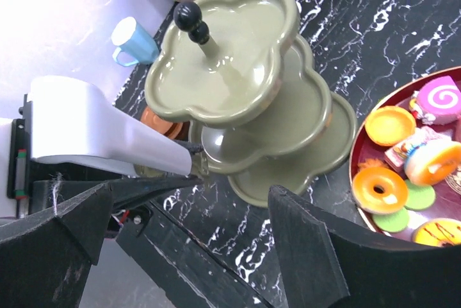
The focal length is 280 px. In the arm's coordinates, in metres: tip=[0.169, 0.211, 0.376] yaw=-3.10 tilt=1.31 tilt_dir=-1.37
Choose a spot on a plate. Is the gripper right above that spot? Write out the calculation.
Plate: at (450, 208)
Spot straight below the gripper: (316, 242)
Error right in the picture ≈ 0.176 m
Error up in the picture ≈ 0.032 m
Picture right, in the arm's axes = (cos(yaw), sin(yaw)) = (cos(-3.10), sin(-3.10)) = (-0.999, -0.042)
Picture up, in the arm's axes = (-sin(yaw), cos(yaw)) = (0.042, -0.999)
Move = error right × picture right + error up × picture up = 0.176 × (-0.999, -0.042) + 0.032 × (0.042, -0.999) = (-0.174, -0.039) m
New position = tip + move = (0.169, 0.211) + (-0.174, -0.039) = (-0.005, 0.172) m
Length of the move = √((-0.174)² + (-0.039)²) = 0.178 m
Lined up (within 0.02 m)? 0.178 ≥ 0.02, so no
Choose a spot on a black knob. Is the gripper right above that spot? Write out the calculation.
Black knob: at (187, 13)
Spot straight below the gripper: (316, 242)
Error right in the picture ≈ -0.032 m
Error up in the picture ≈ 0.195 m
Picture right, in the arm's axes = (cos(yaw), sin(yaw)) = (cos(-3.10), sin(-3.10)) = (-0.999, -0.042)
Picture up, in the arm's axes = (-sin(yaw), cos(yaw)) = (0.042, -0.999)
Move = error right × picture right + error up × picture up = -0.032 × (-0.999, -0.042) + 0.195 × (0.042, -0.999) = (0.040, -0.193) m
New position = tip + move = (0.169, 0.211) + (0.040, -0.193) = (0.209, 0.018) m
Length of the move = √(0.040² + (-0.193)²) = 0.197 m
Lined up (within 0.02 m)? 0.197 ≥ 0.02, so no
